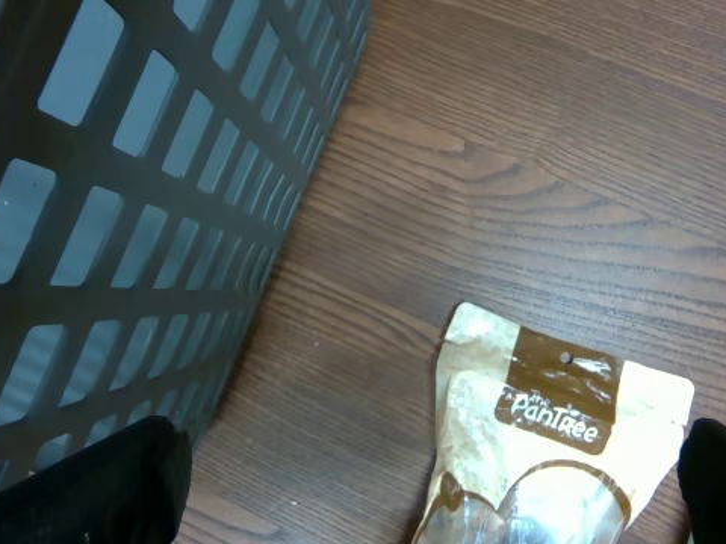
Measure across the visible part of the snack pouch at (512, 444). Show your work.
True size: about 14.2 cm
Opposite edges: (436, 421), (654, 488)
Apparent size = sqrt((654 - 436)^2 + (488 - 421)^2) = 228 px
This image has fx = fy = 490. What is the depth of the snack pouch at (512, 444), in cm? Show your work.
Depth = focal length * true size / apparent size = 490 * 14.2 / 228 = 30.5 cm
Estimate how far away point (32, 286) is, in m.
0.112
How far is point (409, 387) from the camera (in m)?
0.324
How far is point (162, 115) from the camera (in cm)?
13.4
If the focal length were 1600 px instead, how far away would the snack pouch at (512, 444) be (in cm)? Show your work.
Depth = focal length * true size / apparent size = 1600 * 14.2 / 228 = 99.6 cm
